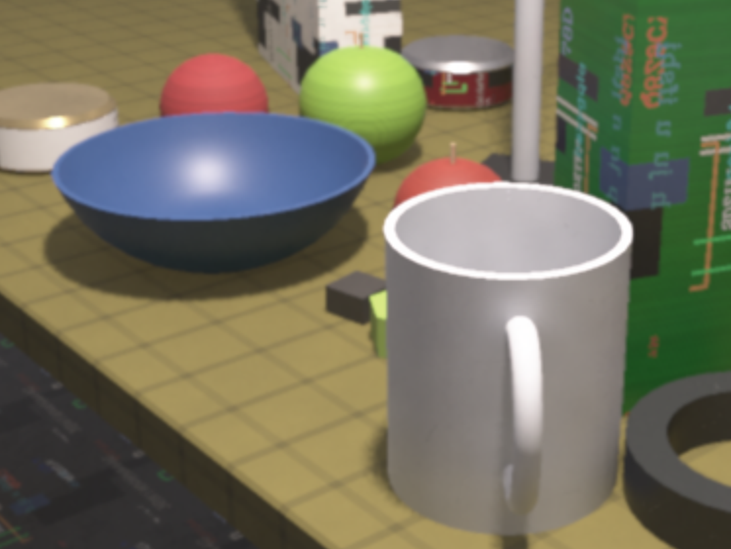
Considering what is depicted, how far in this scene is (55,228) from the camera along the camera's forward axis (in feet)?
2.62

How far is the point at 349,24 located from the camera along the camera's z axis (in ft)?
3.09

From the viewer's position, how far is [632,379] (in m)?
0.58

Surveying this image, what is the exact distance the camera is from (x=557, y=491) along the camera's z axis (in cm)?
51.3

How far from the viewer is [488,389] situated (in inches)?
19.44
